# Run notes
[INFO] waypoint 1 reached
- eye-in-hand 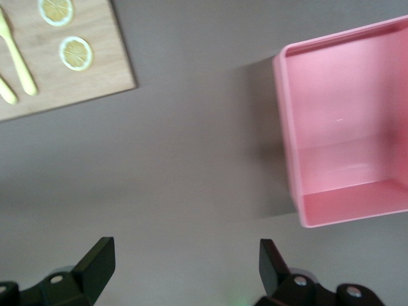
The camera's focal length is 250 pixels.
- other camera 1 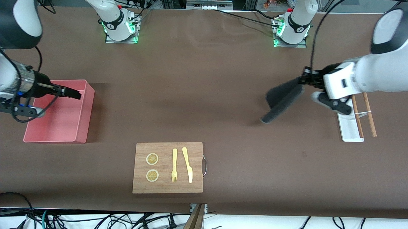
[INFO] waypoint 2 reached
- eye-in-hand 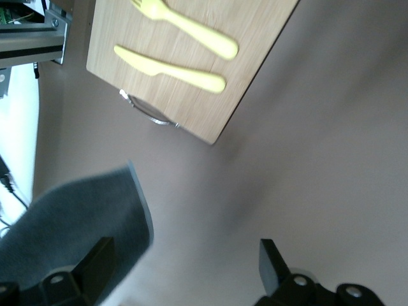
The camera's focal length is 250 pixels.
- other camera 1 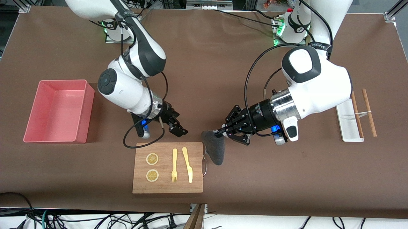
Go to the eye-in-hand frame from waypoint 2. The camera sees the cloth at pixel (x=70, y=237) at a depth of 0.177 metres.
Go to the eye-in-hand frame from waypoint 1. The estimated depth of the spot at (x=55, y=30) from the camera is 0.440 metres.
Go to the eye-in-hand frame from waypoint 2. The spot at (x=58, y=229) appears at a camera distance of 0.178 metres.
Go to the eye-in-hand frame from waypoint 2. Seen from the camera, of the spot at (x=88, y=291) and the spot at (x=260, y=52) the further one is the spot at (x=260, y=52).
